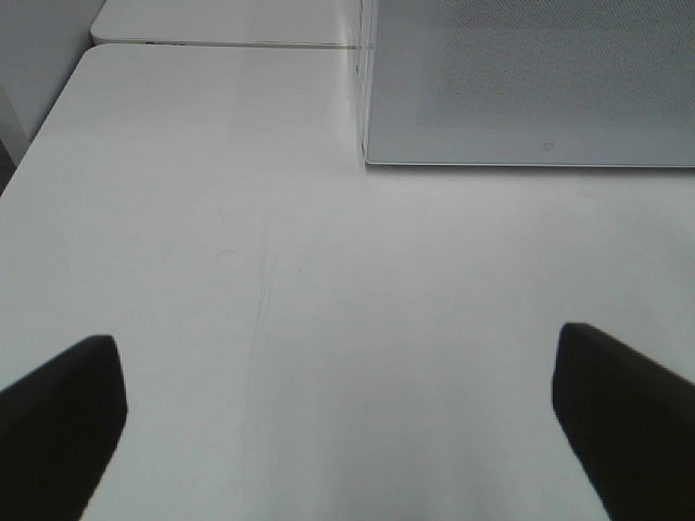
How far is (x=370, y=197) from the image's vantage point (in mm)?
514

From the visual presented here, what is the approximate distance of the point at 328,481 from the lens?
1.117 ft

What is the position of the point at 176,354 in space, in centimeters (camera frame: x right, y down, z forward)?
(-12.5, 8.7, 39.8)

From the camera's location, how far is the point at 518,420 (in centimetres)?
37.0

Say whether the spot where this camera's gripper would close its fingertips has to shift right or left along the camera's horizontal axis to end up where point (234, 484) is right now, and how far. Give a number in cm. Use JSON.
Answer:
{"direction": "left", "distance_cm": 7.0}

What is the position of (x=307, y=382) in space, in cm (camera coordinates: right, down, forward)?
(-2.7, 10.5, 38.5)

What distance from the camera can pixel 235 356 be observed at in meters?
0.398

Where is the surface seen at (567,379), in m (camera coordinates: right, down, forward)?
(0.048, 0.031, 0.117)

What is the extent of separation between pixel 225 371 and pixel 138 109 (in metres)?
0.348

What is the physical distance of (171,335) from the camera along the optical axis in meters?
0.408

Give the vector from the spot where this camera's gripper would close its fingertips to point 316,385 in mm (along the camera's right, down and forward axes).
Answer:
(-21, 75, 263)

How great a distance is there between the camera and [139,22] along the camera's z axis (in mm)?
724

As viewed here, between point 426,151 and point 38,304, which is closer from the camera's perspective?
point 38,304

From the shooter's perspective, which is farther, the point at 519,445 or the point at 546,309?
the point at 546,309

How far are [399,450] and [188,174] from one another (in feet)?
1.077

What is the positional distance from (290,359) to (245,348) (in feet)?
0.115

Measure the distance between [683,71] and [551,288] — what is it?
21.3 centimetres

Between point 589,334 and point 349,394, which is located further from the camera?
point 349,394

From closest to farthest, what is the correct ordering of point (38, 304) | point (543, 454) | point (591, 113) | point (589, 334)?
point (589, 334), point (543, 454), point (38, 304), point (591, 113)

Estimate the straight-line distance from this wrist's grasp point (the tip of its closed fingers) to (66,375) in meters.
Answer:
0.056

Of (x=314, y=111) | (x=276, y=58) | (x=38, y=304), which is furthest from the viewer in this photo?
(x=276, y=58)

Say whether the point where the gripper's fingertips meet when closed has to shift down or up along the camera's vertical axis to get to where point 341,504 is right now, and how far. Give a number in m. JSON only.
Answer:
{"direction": "down", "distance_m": 0.133}

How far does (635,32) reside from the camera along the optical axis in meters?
0.424

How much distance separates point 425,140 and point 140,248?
0.273 meters

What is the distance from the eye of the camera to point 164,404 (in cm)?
37.2

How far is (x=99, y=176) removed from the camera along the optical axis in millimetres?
525

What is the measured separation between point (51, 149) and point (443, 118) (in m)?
0.393
